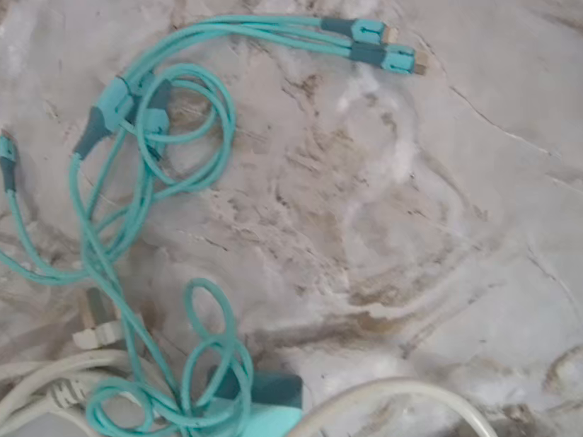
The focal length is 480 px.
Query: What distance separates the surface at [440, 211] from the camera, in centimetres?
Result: 24.1
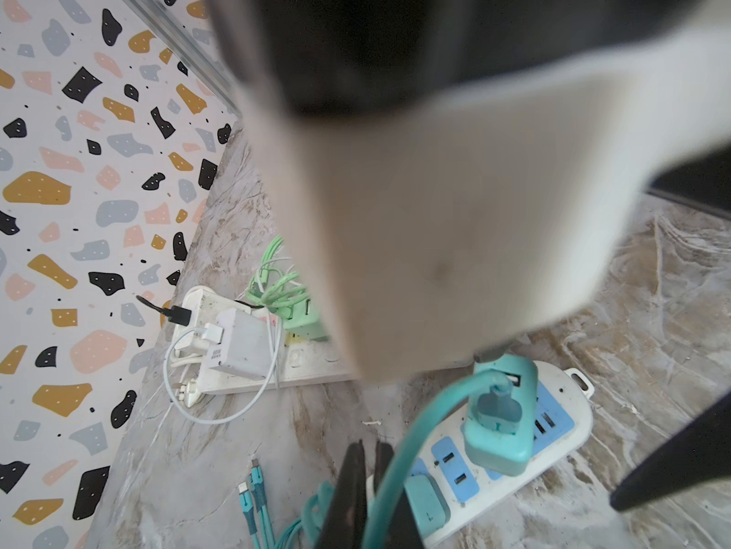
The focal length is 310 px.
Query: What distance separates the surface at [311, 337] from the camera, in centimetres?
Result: 26.4
